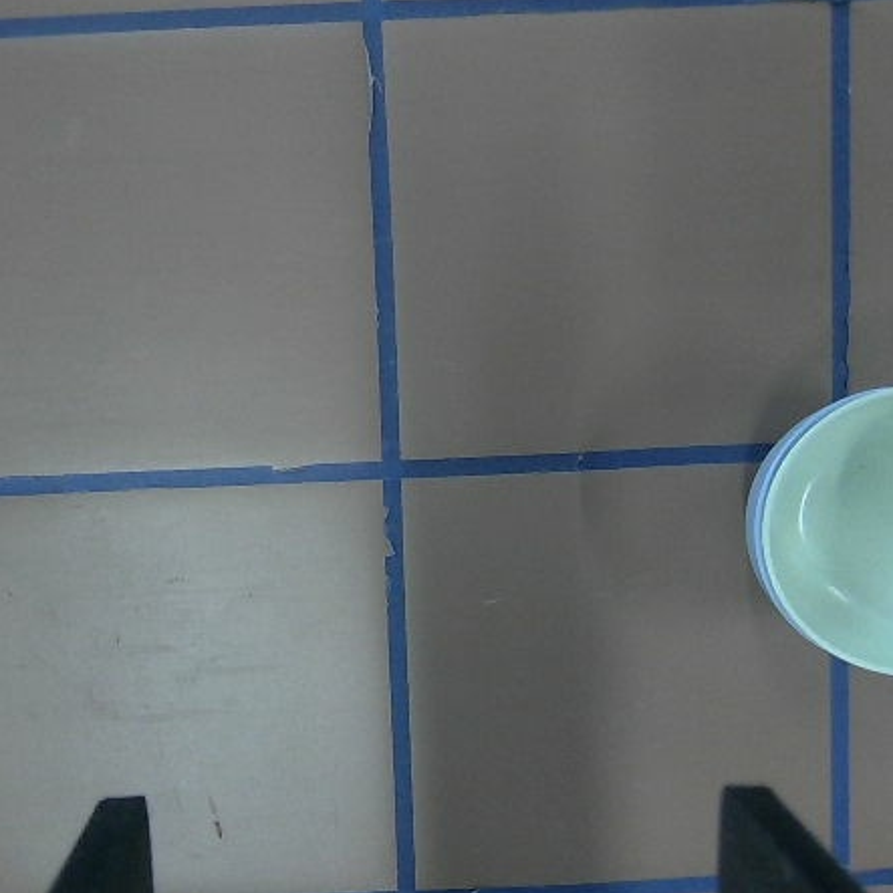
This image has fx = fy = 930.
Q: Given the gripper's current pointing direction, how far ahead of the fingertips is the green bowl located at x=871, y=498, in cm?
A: 33.6
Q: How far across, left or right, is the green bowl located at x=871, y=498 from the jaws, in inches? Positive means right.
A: 10.1
